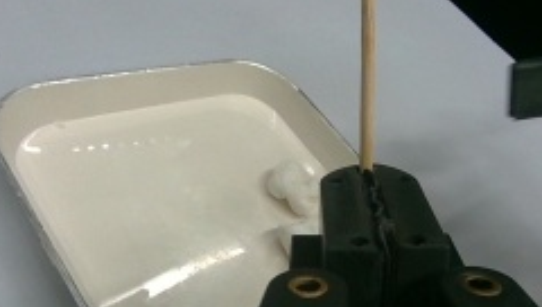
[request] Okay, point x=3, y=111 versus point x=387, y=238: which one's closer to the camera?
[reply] Point x=387, y=238 is closest.
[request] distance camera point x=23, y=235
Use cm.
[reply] Depth: 18.1 centimeters.
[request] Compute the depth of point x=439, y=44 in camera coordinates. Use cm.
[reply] Roughly 44.2 centimeters from the viewpoint.
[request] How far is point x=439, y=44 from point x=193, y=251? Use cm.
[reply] ~33.6 centimeters
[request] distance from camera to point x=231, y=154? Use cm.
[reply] About 24.5 centimeters from the camera.
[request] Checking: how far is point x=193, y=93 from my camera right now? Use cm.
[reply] Somewhere near 25.9 centimeters.
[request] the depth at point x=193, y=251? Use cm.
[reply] I'd estimate 19.9 centimeters.
